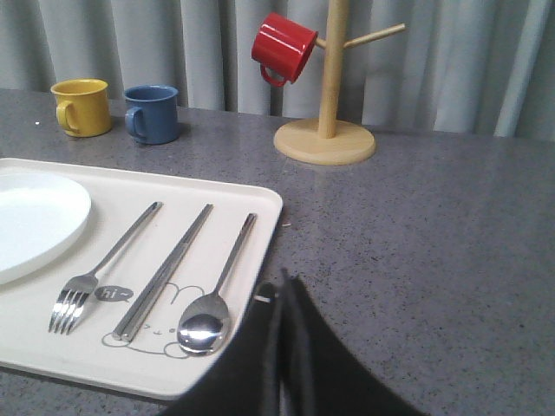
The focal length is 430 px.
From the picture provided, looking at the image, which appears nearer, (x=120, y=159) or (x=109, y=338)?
(x=109, y=338)

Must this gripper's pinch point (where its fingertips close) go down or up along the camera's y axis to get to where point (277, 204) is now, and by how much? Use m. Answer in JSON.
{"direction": "up", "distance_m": 0.024}

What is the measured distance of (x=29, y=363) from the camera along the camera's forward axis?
0.29 meters

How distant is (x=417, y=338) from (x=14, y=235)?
0.37 m

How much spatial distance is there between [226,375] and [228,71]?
2.332 feet

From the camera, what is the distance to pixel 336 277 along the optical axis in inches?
14.77

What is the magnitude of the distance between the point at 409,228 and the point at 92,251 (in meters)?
0.31

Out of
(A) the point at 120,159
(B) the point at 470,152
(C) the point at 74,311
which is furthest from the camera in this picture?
(B) the point at 470,152

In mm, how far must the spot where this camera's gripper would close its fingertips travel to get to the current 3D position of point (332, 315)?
232

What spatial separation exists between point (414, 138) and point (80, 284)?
0.51m

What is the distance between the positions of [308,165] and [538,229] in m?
0.27

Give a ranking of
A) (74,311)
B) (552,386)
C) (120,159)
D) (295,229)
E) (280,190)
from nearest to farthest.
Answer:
(552,386), (74,311), (295,229), (280,190), (120,159)

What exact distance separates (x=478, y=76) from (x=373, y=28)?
6.75 inches

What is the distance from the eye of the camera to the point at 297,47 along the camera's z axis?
0.55 m

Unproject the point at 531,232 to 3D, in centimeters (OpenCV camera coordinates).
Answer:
(26.3, 3.6, 44.3)

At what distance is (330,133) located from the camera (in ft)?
2.02

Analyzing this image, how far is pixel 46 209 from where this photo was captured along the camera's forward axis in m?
0.45

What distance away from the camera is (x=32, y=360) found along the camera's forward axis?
29.3 centimetres

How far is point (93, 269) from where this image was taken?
1.176ft

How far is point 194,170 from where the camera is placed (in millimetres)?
546

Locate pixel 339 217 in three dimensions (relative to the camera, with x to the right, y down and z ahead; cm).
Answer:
(6.9, 2.1, 45.9)

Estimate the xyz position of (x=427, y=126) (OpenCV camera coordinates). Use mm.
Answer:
(247, -115, 696)

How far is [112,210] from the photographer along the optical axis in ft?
1.50

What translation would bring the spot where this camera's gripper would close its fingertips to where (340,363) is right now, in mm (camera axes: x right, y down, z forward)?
(8, -3, -41)

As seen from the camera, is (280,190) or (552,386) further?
(280,190)

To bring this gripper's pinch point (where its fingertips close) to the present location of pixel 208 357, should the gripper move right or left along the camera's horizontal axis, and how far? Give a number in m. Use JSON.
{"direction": "left", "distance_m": 0.049}

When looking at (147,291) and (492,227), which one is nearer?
(147,291)
